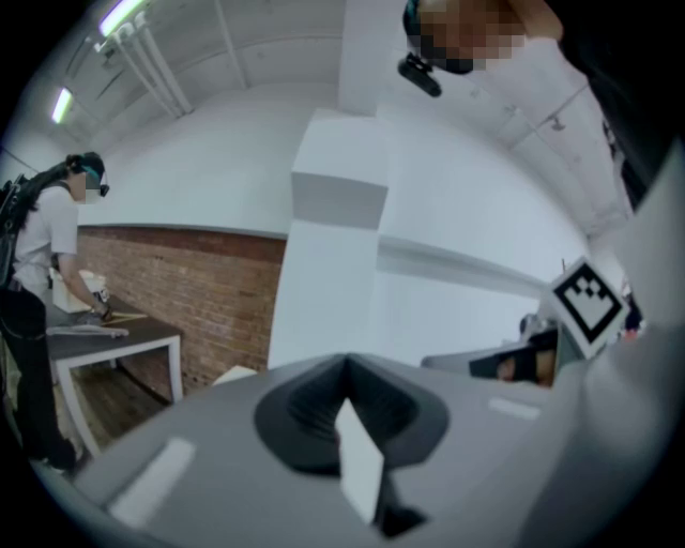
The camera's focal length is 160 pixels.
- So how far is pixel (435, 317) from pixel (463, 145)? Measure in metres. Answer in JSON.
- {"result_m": 1.506}
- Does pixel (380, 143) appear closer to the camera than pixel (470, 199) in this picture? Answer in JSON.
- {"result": true}
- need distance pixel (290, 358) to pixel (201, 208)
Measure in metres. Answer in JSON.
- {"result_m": 0.969}
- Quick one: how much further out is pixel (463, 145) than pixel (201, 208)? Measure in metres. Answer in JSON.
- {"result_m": 0.270}
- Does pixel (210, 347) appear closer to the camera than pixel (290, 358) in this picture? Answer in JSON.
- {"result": false}
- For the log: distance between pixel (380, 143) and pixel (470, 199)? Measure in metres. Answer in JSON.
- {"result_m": 0.735}
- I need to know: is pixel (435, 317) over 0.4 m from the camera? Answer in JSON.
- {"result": true}
